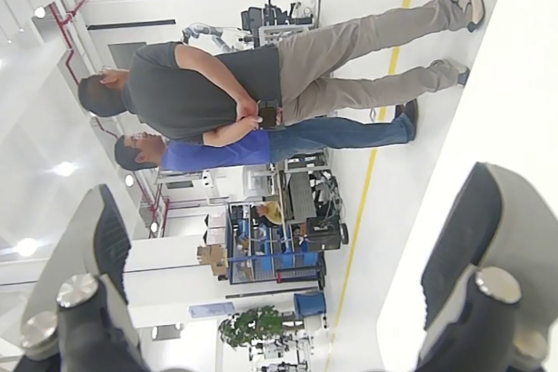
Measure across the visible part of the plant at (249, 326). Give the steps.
Physical size ≈ 111.0 cm
Opposite edges: (220, 335), (282, 317)
Size in the image = √((282 − 220)² + (335 − 317)²) = 65 px
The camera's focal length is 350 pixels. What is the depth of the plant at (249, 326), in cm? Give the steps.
Depth = focal length × physical size / size in the image = 350 × 111.0 / 65 = 597.7 cm
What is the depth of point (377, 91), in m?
1.542
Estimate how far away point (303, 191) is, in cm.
470.0
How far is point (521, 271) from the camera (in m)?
0.076
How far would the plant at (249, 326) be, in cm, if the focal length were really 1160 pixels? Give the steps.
Depth = focal length × physical size / size in the image = 1160 × 111.0 / 65 = 1980.9 cm
